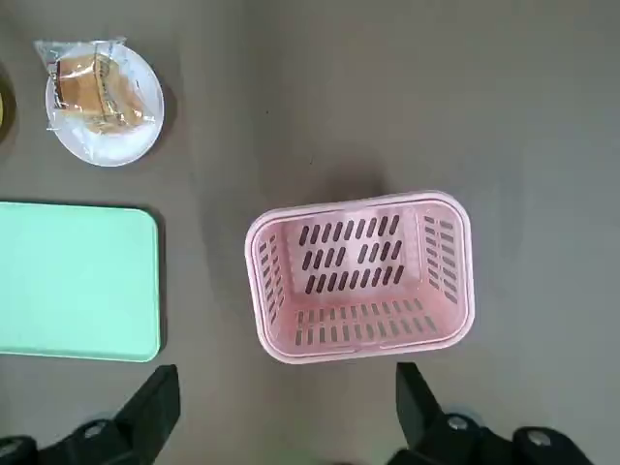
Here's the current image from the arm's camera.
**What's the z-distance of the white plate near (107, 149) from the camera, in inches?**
Roughly 23.3 in

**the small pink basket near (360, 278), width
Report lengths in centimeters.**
Roughly 27.3 cm

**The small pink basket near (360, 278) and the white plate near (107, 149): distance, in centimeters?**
Roughly 45.7 cm

